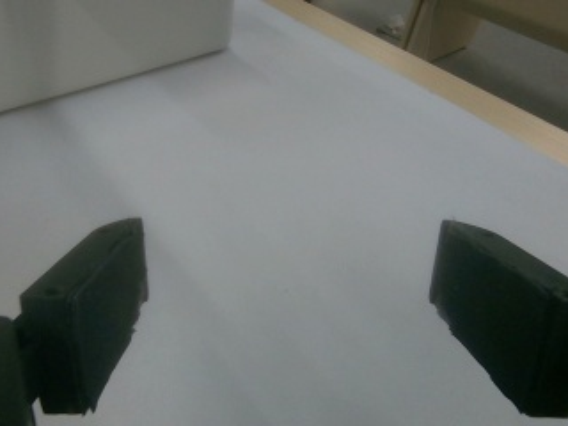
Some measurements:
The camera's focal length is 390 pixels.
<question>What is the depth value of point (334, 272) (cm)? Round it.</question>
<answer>Around 23 centimetres</answer>
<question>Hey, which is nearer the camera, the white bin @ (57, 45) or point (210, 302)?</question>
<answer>Point (210, 302)</answer>
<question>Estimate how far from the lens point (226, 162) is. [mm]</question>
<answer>Around 288 millimetres</answer>
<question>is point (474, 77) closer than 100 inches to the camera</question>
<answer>Yes</answer>
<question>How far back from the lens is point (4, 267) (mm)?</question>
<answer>Around 208 millimetres</answer>
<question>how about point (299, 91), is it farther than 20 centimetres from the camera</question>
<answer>Yes</answer>
